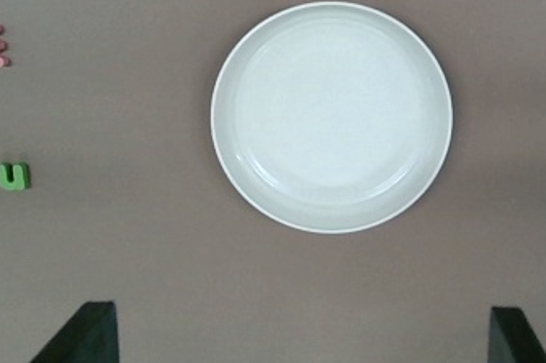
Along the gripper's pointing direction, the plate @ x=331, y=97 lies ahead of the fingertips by 37 centimetres.
